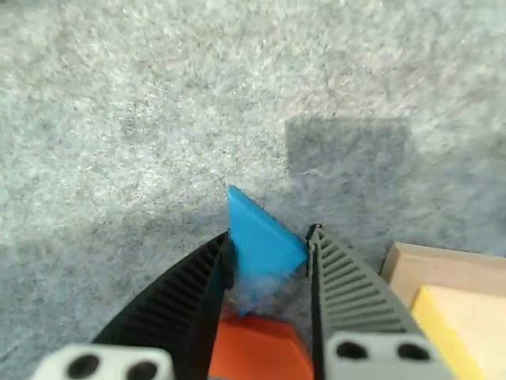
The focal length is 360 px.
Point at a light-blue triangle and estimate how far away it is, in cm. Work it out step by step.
Pixel: (269, 251)
Endpoints: (235, 247), (300, 240)
Span in the image = sqrt((300 - 235)^2 + (247 - 240)^2) = 65 px
Real span ≈ 2.2 cm
Distance from the camera = focal length * real span / span in the image = 360 * 2.2 / 65 = 12.2 cm
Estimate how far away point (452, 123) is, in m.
0.102
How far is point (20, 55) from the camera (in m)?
0.099
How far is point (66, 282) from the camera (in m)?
0.126
